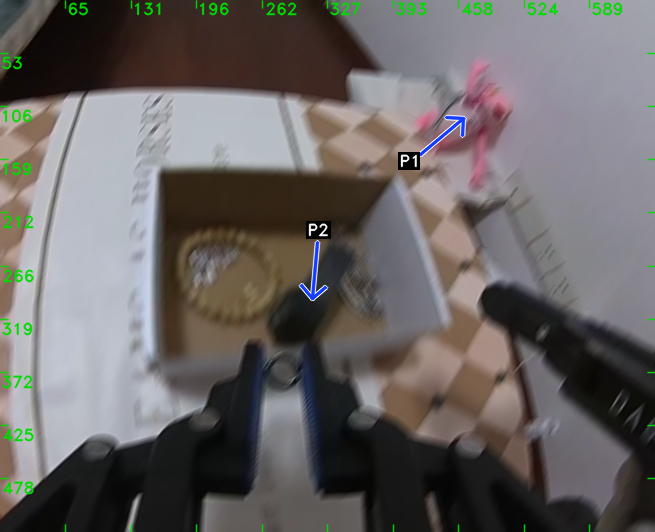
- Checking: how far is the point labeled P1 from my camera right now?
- The distance between the camera and the point labeled P1 comes out to 79.0 cm.
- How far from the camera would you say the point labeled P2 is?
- The scene depth at the point labeled P2 is 21.7 cm.
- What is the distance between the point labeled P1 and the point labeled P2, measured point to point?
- Taking depth into account, the point labeled P1 and the point labeled P2 are 78.2 cm apart.
